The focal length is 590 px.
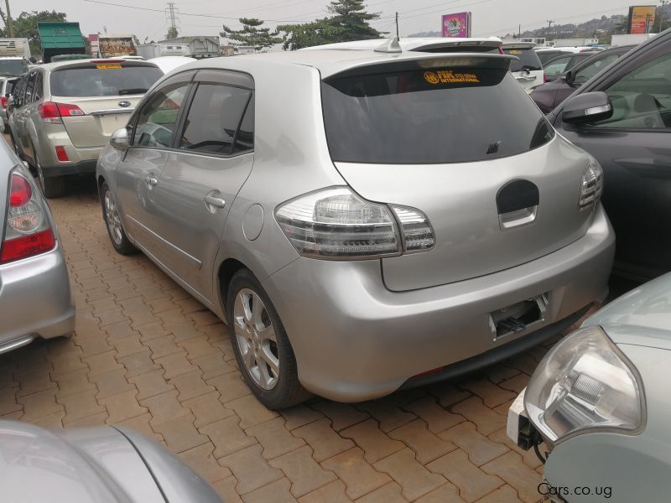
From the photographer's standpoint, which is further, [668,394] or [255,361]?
[255,361]

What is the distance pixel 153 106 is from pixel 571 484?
12.1 ft

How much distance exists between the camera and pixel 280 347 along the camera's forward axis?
8.31ft

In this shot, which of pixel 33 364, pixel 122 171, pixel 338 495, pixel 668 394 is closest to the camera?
pixel 668 394

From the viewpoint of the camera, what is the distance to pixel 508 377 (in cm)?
302

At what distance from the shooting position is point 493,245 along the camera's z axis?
93.1 inches

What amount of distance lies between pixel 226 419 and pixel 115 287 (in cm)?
221

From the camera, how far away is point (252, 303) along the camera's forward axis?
276cm

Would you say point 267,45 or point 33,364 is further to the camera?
point 267,45

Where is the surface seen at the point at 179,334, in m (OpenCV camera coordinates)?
(-0.98, 0.52, 3.74)

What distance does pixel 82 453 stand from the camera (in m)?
1.46

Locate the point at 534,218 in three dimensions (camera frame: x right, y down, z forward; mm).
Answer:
(833, -139, 2473)

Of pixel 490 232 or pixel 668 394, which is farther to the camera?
pixel 490 232

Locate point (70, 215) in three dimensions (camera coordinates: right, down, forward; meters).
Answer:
(-3.17, -0.44, 7.09)

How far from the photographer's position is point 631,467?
3.95 ft

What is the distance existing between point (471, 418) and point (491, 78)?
160 centimetres

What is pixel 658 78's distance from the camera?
129 inches

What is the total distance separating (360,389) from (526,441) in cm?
76

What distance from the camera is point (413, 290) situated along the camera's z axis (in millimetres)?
2260

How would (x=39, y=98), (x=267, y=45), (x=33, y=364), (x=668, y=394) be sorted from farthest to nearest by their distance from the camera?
(x=267, y=45), (x=39, y=98), (x=33, y=364), (x=668, y=394)

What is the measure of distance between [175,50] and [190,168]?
34.3m

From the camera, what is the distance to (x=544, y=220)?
2512 millimetres

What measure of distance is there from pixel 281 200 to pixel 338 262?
39cm
